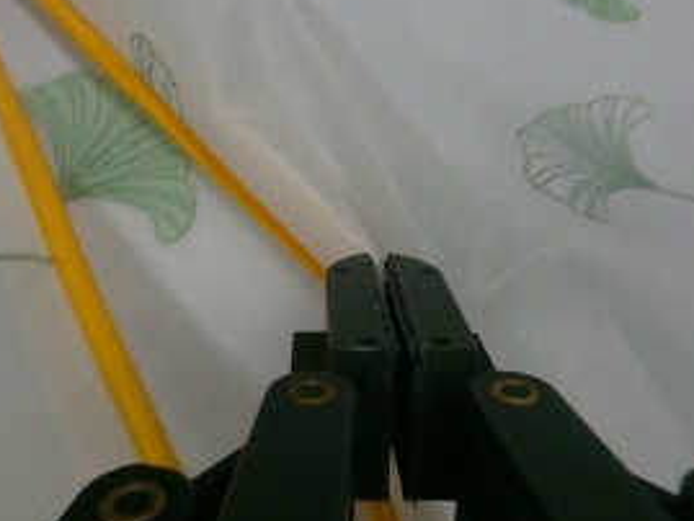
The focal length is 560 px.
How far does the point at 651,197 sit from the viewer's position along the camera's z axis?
5.48 inches

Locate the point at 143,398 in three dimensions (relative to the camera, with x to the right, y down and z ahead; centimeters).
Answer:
(-4.0, 2.7, 10.8)

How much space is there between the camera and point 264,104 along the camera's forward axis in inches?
4.56

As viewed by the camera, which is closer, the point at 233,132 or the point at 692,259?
the point at 233,132

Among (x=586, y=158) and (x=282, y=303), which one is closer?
(x=282, y=303)

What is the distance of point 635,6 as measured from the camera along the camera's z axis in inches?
6.45

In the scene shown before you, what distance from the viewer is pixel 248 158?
4.38 inches

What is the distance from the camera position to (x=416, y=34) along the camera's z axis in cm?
15.0

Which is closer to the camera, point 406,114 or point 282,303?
point 282,303

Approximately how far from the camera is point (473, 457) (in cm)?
7.3

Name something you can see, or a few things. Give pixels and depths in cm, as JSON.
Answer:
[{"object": "fabric", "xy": [385, 189], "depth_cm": 11.2}, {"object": "hem", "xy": [171, 114], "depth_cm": 13.2}]

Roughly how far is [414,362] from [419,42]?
0.102 m

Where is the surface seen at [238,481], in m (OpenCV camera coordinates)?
(-0.011, 0.022, 0.056)

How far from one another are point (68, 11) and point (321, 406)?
0.416 feet

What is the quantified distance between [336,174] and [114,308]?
54mm

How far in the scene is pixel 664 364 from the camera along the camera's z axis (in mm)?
123

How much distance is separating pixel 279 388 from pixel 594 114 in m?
0.118

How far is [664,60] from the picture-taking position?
0.157 m
